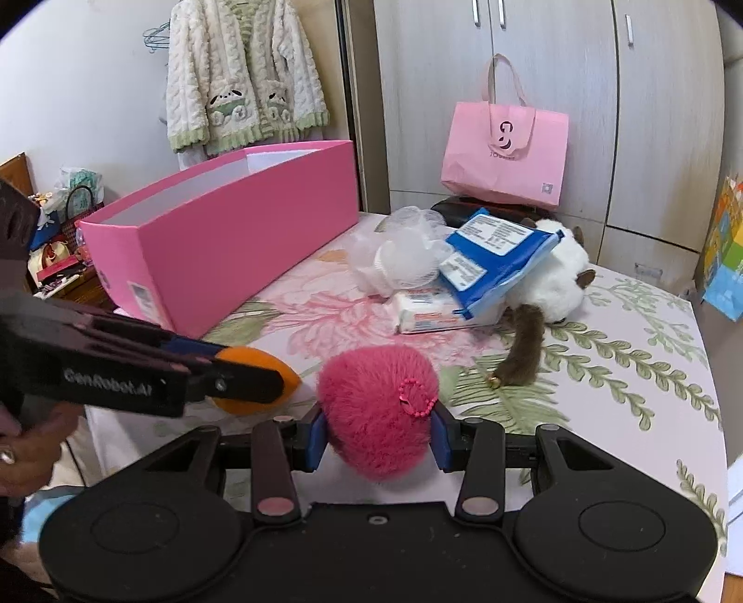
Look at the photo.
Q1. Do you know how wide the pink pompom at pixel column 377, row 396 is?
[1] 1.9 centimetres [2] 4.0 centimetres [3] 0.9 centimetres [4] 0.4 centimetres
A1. [2] 4.0 centimetres

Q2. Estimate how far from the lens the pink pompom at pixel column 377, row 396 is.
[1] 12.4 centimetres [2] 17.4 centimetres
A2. [1] 12.4 centimetres

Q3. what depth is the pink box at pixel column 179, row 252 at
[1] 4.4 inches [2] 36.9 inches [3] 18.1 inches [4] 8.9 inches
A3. [4] 8.9 inches

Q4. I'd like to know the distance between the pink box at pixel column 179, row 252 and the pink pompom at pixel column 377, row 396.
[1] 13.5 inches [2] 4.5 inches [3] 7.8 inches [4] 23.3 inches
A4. [3] 7.8 inches

